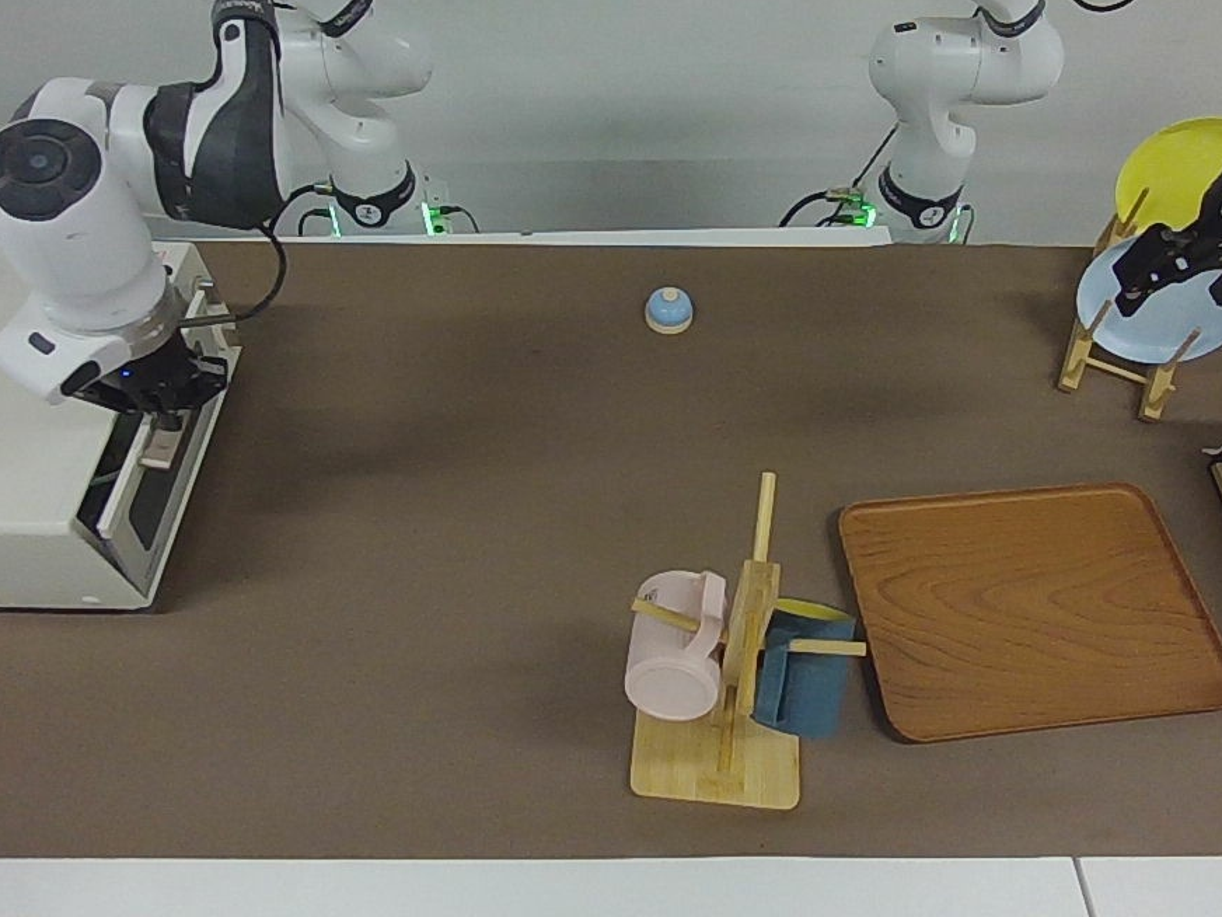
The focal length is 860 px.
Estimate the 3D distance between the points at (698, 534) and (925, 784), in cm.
33.7
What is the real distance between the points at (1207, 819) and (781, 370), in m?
0.639
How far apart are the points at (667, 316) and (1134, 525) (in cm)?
61.0
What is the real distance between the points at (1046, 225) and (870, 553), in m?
1.491
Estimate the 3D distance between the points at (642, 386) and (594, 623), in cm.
32.2
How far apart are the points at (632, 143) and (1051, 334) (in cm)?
101.7
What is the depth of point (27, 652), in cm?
88.3
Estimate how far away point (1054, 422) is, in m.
1.073
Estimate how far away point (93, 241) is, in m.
0.573
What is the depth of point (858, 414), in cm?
107.9
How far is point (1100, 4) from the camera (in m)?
1.620
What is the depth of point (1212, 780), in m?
0.832
